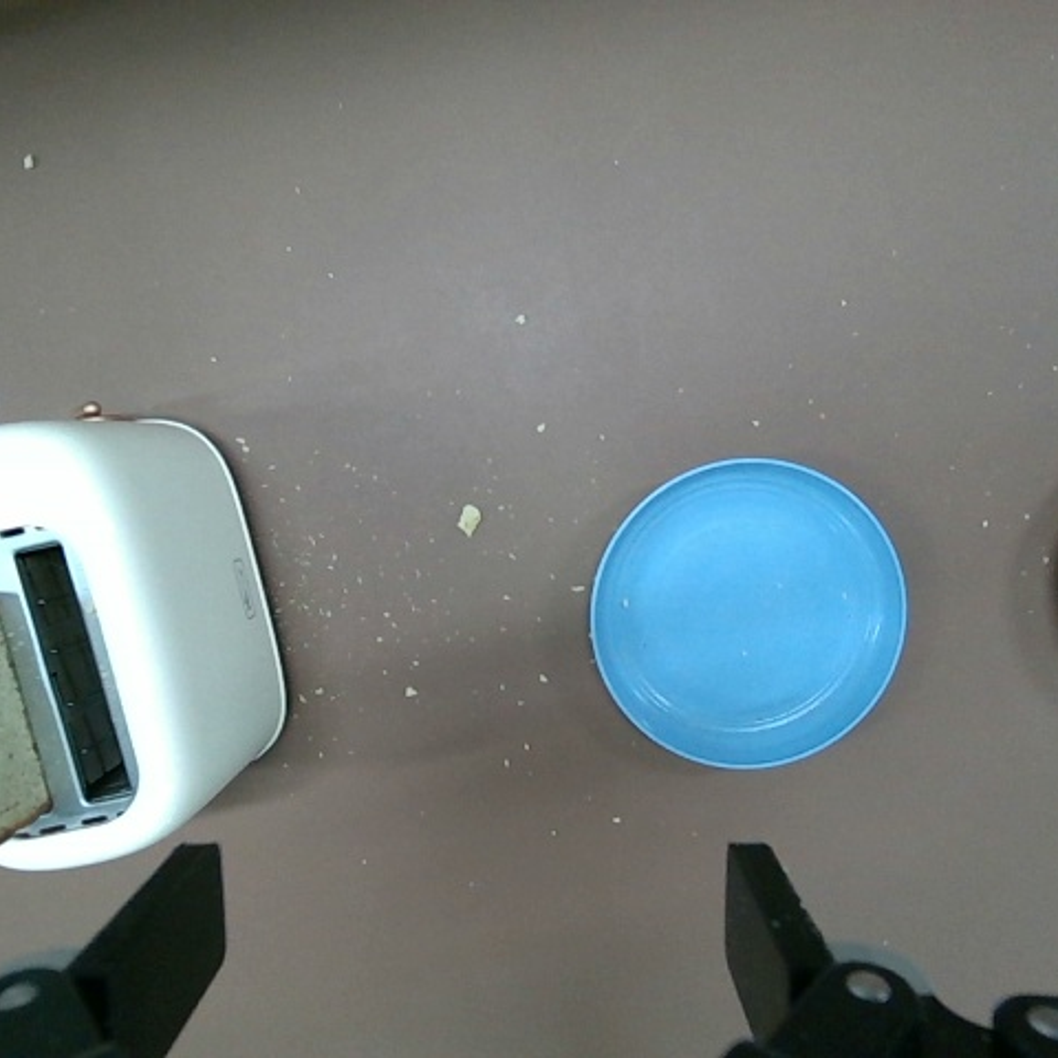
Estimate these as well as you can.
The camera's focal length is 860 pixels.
For a person standing where the camera is and facing the same way, which hand, left or right, is nearer to the blue plate seen at [748, 589]? Answer: right
To push the toaster off the nearer of the photo's left and right edges, which side of it do I poke, right or left? Answer: right
